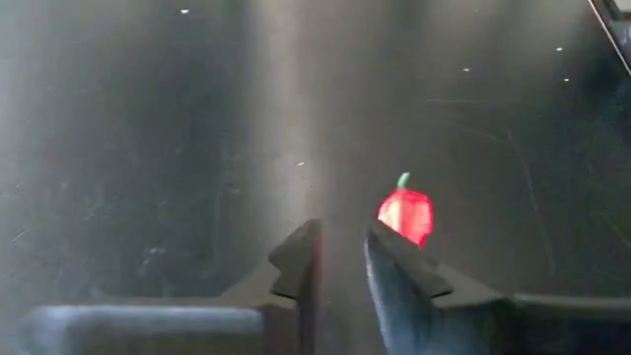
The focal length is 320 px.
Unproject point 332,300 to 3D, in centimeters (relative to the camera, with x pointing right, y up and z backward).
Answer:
(0.8, -6.4, -17.1)

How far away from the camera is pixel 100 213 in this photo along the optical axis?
0.588 ft

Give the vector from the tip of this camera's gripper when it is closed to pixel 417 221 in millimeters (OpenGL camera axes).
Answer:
(42, -2, -56)

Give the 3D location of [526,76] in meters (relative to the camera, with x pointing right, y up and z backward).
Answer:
(0.158, 0.079, -0.239)

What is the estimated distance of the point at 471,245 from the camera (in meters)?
0.187

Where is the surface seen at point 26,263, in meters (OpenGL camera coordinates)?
(-0.154, -0.044, -0.167)

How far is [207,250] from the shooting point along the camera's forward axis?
17.6 centimetres

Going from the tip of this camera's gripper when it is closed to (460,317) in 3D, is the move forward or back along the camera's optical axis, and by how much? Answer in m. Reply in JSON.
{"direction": "back", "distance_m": 0.058}

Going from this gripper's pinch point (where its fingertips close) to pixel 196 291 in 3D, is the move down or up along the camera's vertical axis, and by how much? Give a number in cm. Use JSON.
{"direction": "down", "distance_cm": 4.0}

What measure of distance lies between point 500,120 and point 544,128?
32mm

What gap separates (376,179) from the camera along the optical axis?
0.199 meters

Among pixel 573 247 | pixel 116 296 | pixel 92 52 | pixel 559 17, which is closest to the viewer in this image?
pixel 116 296

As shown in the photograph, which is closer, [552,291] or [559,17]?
[552,291]

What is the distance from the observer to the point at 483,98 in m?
0.229

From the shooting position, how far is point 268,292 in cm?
6.0

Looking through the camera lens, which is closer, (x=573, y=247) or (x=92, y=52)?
(x=573, y=247)

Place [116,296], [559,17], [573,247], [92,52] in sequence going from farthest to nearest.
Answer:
[559,17], [92,52], [573,247], [116,296]

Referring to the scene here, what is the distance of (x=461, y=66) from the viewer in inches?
9.38

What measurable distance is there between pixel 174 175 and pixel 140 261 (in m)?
0.052

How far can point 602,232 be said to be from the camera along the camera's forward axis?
7.73 inches

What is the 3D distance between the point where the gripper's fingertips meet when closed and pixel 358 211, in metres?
0.082

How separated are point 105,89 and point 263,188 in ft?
0.422

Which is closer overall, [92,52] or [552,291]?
[552,291]

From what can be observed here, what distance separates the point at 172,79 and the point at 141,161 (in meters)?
0.062

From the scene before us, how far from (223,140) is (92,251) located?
9.4 cm

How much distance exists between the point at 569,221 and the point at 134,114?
0.930 feet

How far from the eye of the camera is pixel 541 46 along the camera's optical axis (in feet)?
0.826
